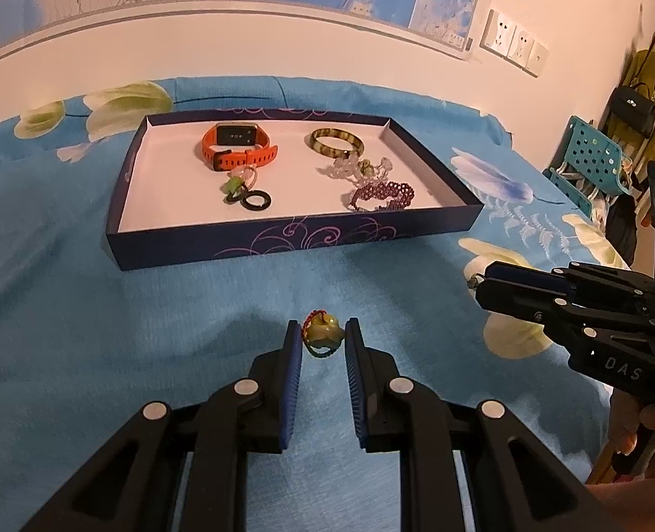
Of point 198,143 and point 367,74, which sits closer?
point 198,143

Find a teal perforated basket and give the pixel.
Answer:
(589,161)

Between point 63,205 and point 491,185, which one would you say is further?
point 491,185

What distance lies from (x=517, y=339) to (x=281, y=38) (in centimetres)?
42.9

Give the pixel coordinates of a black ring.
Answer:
(256, 201)

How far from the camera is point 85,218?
0.575 feet

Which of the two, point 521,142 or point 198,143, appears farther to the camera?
point 521,142

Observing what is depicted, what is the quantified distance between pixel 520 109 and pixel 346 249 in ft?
2.29

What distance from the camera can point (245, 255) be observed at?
0.19 m

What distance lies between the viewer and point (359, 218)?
0.20m

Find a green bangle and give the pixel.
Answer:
(337,141)

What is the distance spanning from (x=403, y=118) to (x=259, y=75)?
244 millimetres

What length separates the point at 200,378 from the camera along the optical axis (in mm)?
133

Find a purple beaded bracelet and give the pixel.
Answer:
[383,195]

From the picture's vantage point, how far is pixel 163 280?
0.16m

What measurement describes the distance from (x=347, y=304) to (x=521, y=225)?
10.15 inches

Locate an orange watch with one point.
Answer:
(240,149)

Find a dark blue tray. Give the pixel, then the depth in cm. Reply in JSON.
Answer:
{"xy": [230, 242], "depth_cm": 17.7}

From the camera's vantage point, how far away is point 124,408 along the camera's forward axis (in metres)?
0.11

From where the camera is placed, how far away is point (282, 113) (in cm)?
30.3

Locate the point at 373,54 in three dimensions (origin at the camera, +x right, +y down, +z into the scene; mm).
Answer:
(72, -321, 375)

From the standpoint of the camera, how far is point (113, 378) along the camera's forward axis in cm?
11.8

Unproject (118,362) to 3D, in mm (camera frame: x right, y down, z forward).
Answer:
(-108, 52, 124)
